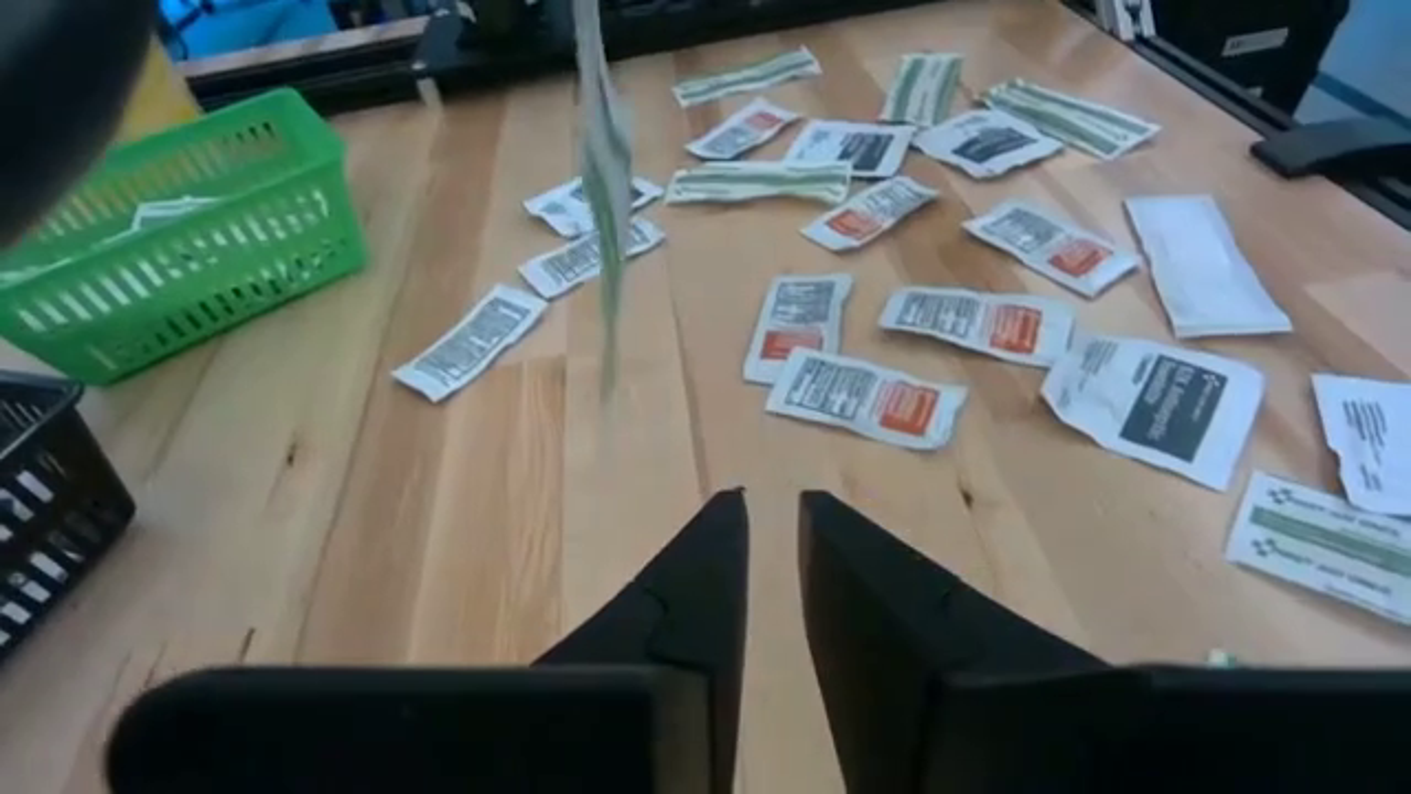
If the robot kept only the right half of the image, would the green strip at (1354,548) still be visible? yes
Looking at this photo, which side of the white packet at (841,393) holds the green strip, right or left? right
